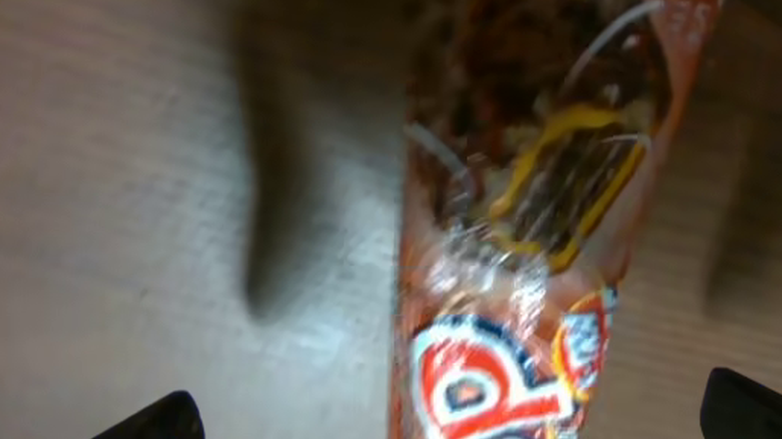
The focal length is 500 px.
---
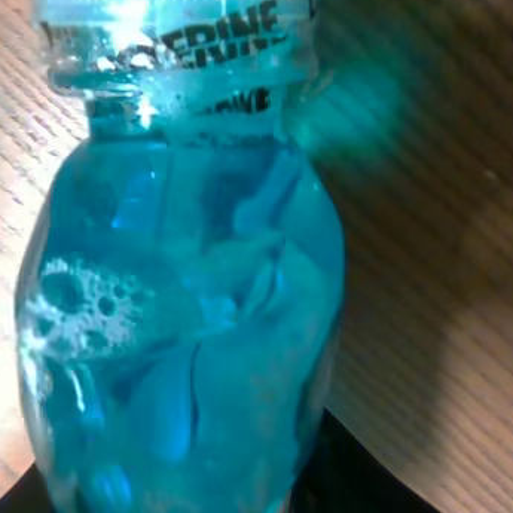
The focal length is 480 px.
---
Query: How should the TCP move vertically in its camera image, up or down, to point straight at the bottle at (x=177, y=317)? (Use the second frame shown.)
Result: Shift up, then it points at the bottle at (x=177, y=317).
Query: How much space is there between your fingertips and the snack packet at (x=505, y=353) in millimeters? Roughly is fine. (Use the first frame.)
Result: approx 30 mm
